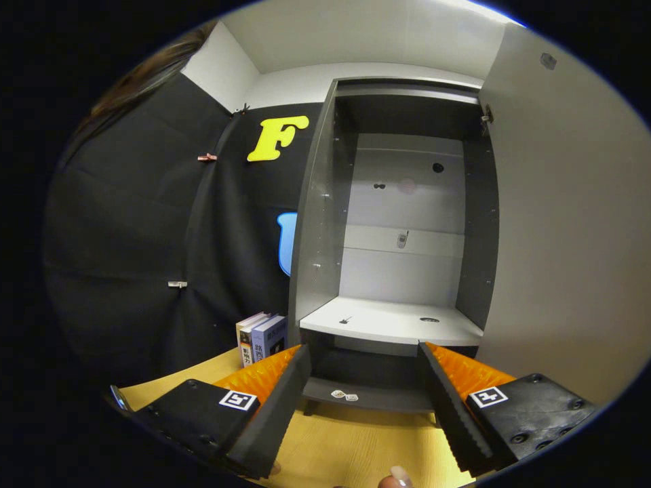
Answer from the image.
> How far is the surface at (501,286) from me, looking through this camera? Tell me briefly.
Around 11 inches.
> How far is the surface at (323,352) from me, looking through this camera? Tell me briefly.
Around 19 inches.
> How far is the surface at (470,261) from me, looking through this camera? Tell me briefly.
Around 18 inches.
